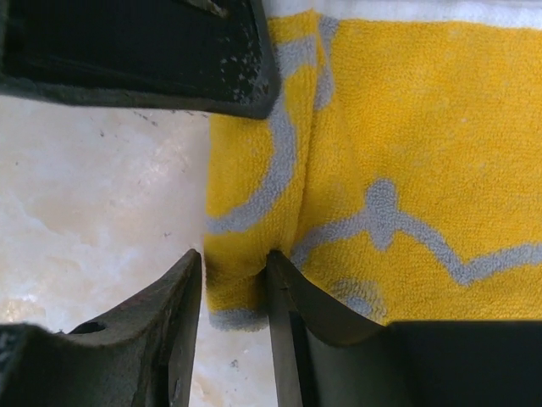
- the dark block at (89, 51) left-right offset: Left 1 inch.
